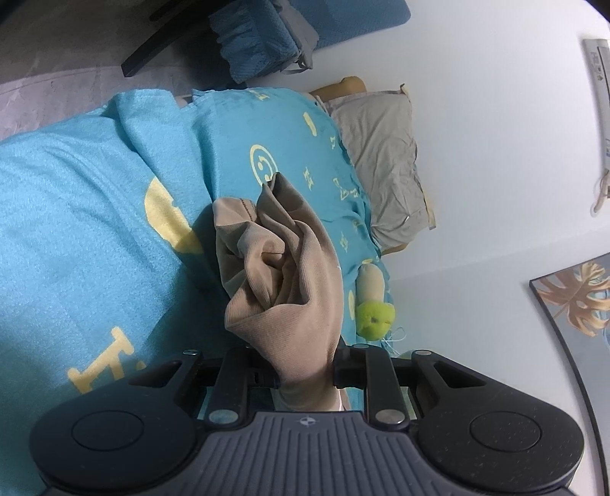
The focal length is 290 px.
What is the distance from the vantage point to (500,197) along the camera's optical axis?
3.931 feet

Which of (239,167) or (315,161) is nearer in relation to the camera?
(239,167)

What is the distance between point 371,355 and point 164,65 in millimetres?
1103

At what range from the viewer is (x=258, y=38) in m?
0.688

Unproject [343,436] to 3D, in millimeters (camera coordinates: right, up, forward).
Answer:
(8, -37, 54)

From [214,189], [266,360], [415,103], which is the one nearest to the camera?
[266,360]

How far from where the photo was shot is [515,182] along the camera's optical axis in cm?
113.6

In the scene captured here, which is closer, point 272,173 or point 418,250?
point 272,173

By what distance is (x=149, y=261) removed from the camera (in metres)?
0.160

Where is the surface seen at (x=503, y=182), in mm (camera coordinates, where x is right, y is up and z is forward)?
(996, 418, 1155)

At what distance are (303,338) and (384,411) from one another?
0.046 meters

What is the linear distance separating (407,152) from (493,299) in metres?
0.803

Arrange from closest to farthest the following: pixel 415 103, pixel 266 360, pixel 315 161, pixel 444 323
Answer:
pixel 266 360
pixel 315 161
pixel 415 103
pixel 444 323

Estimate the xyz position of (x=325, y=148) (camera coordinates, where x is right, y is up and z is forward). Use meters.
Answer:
(0.045, 0.313, 0.721)

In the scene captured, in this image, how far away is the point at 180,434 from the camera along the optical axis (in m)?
0.050

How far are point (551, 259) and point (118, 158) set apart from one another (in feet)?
5.733

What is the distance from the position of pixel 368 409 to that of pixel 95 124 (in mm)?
229

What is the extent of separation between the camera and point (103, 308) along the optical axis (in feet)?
0.405

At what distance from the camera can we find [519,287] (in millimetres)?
1124

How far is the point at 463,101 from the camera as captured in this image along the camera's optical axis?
3.274 feet

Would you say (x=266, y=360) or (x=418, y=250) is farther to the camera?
(x=418, y=250)

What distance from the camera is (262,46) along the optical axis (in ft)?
2.325

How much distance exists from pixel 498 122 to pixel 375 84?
0.628 meters
